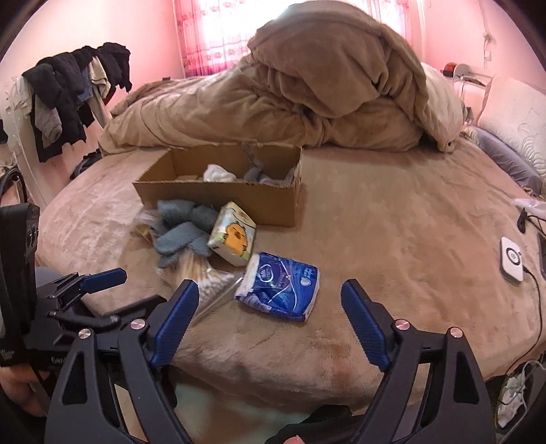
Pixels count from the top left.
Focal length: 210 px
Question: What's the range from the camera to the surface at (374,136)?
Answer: 17.8 in.

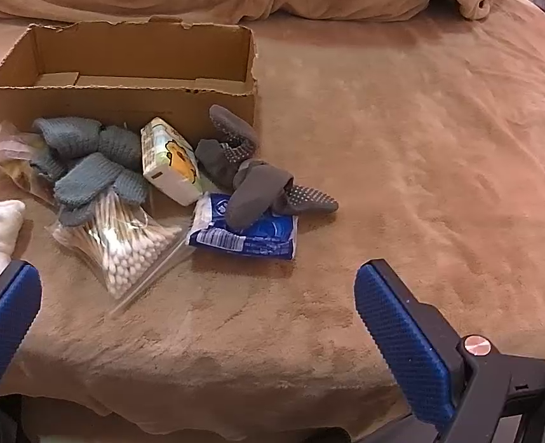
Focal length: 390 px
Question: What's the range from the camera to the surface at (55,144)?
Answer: 10.3 in.

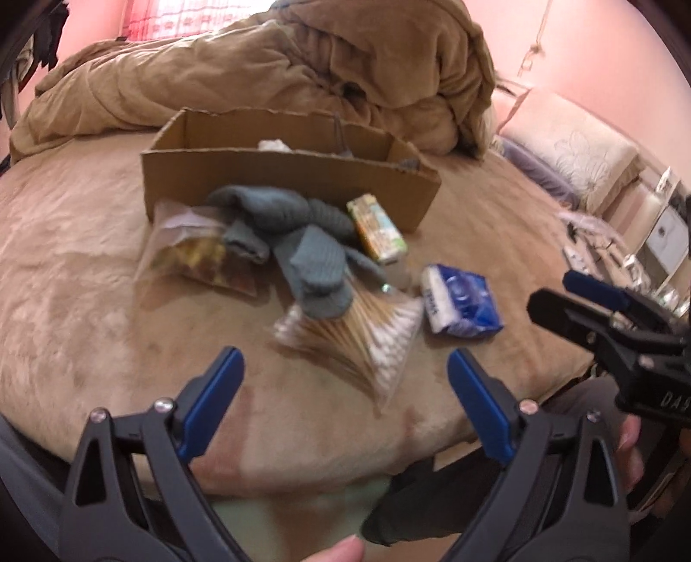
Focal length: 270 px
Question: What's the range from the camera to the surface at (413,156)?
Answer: 10.1 in.

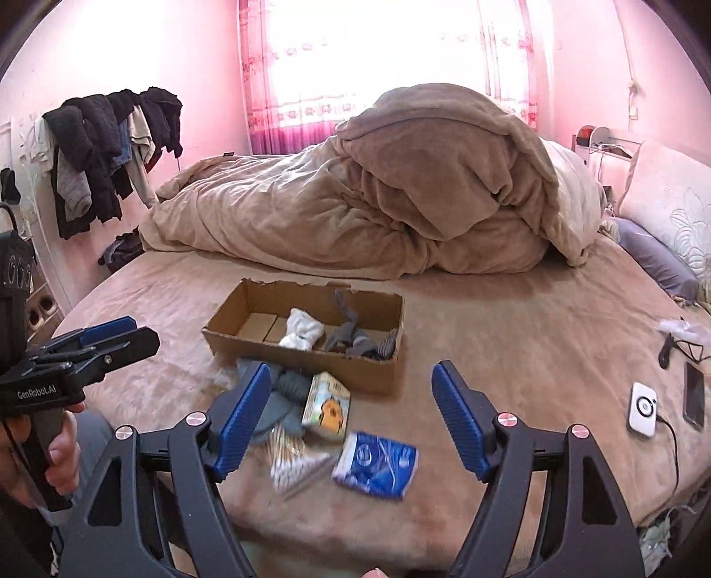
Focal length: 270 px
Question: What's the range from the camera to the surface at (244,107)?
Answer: 97.4 in.

